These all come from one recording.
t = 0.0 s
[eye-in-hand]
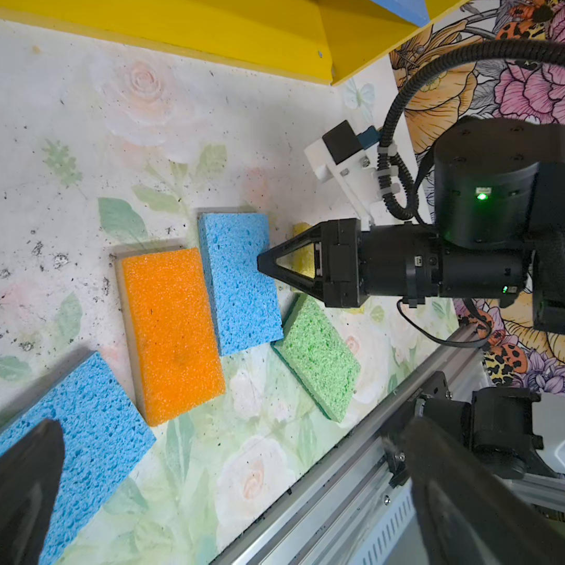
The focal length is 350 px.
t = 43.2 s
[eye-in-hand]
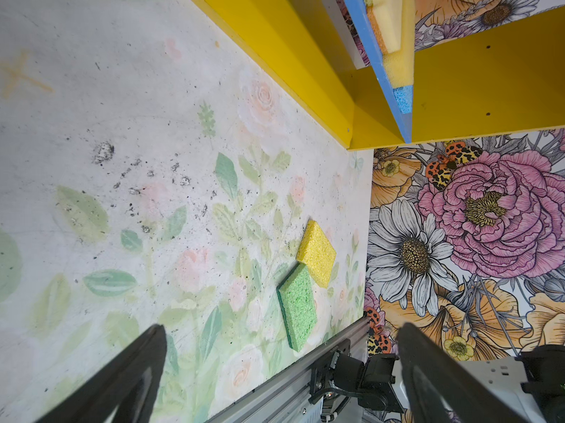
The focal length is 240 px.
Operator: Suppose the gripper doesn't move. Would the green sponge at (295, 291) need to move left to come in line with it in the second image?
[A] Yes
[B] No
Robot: A
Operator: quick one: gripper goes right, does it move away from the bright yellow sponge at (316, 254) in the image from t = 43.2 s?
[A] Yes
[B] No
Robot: B
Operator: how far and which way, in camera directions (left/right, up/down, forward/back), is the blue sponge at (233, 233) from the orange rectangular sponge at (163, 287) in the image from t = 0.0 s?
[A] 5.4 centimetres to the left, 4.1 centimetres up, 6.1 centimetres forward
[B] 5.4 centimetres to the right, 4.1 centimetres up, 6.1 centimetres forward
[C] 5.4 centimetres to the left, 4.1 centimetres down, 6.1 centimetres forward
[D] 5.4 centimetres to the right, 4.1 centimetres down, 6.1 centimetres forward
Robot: B
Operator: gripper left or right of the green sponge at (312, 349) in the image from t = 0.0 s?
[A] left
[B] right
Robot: A
